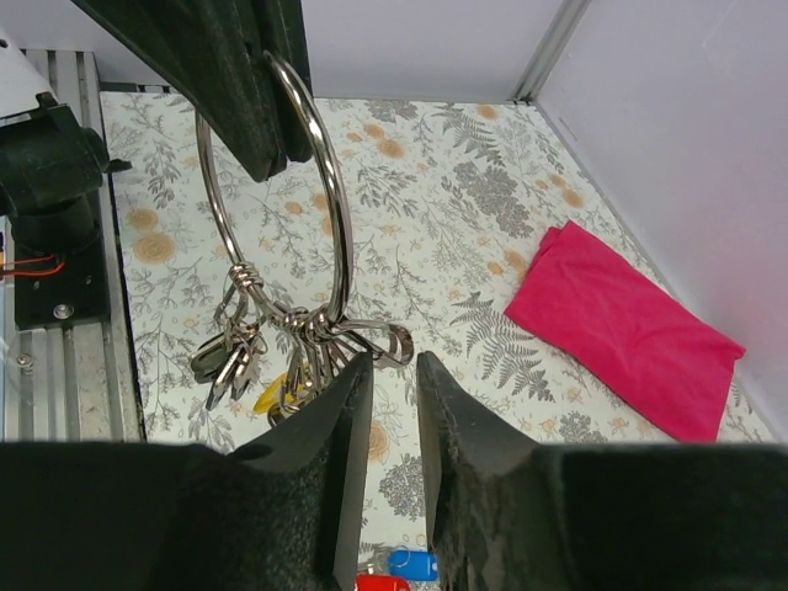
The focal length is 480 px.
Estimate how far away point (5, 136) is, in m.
0.335
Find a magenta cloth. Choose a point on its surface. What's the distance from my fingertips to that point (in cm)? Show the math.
Where the fingertips would meet: at (396, 361), depth ~ 14.9 cm
Magenta cloth: at (581, 298), depth ~ 61.1 cm
Ahead = object depth - fingertip depth = 61.1 - 14.9 = 46.2 cm
Right of the fingertips ~ 23.4 cm
Down from the fingertips ~ -2.2 cm
Distance = sqrt(ahead**2 + right**2 + down**2) = sqrt(46.2**2 + 23.4**2 + (-2.2)**2) = 51.8 cm
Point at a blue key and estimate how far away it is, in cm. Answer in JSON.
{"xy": [414, 565], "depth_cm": 39.3}
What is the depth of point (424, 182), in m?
0.679
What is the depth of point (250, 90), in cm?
11.0
